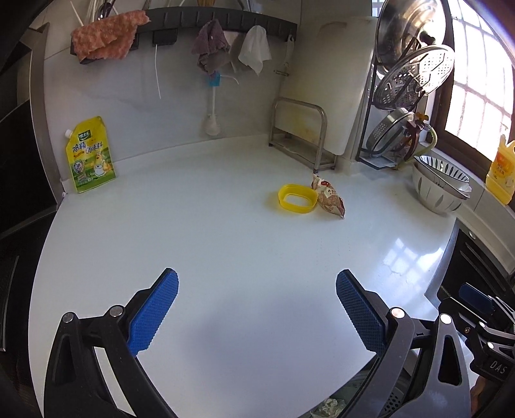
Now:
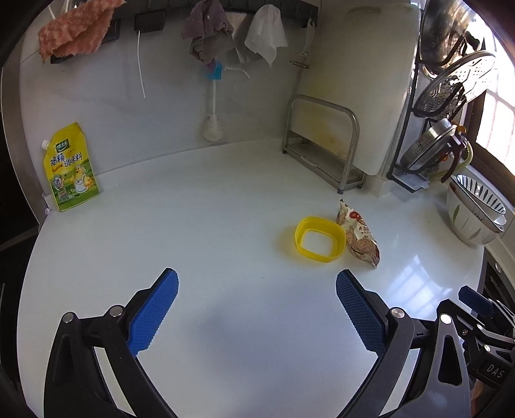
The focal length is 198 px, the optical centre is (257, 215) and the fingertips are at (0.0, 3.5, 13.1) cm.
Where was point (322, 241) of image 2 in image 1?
[300, 200]
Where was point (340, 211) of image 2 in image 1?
[313, 181]
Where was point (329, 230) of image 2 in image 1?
[305, 193]
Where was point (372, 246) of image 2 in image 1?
[338, 199]
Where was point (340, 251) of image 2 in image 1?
[313, 205]
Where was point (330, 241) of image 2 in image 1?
[306, 201]
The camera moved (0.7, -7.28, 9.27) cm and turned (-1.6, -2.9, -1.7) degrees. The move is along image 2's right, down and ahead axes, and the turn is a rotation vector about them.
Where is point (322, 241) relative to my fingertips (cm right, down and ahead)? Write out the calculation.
In image 1: (300, 200)
Lens distortion: small
Corrected for the turn = (300, 200) rotated by (1.6, 2.9, 1.7) degrees = (311, 196)
Disparity in y = 196 - 241 = -45 px
Pixels from centre = 196 - 215 = -19 px
Depth = (focal length * move down - pixels from centre * move ahead) / disparity = (198 * (-7.28) - (-19) * 9.27) / (-45) = (-1441.44 - (-176.13)) / (-45) = -1265.31 / (-45) = 28.1 cm
Right of the camera ≈ 9.7 cm
Down from the camera ≈ 3.9 cm
From the fingertips = (right, down, depth) - fingertips = (9.7, 3.9, 28.1) - (0.0, 3.5, 13.1) = (9.7, 0.4, 15.0) cm
Would closing now pinch that exact spot? no
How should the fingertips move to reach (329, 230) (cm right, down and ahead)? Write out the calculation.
In image 1: (305, 193)
Lens distortion: small
Corrected for the turn = (305, 193) rotated by (1.6, 2.9, 1.7) degrees = (317, 189)
Disparity in y = 189 - 230 = -41 px
Pixels from centre = 189 - 215 = -26 px
Depth = (focal length * move down - pixels from centre * move ahead) / disparity = (198 * (-7.28) - (-26) * 9.27) / (-41) = (-1441.44 - (-241.02)) / (-41) = -1200.42 / (-41) = 29.3 cm
Right of the camera ≈ 11.2 cm
Down from the camera ≈ 2.3 cm
From the fingertips = (right, down, depth) - fingertips = (11.2, 2.3, 29.3) - (0.0, 3.5, 13.1) = (11.2, -1.2, 16.2) cm
Would closing now pinch that exact spot? no
